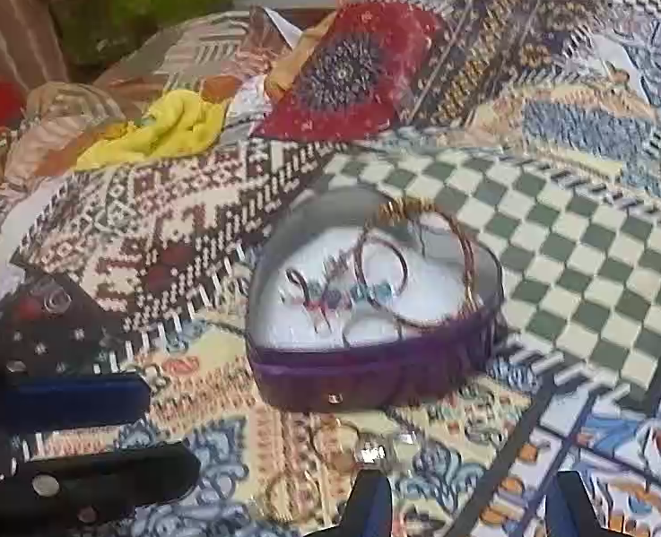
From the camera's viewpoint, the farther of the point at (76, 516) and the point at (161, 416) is the point at (161, 416).
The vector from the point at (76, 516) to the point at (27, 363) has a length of 15.3 cm.
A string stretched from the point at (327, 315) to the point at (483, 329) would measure 5.9 cm.
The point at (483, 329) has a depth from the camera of 19.9 cm.
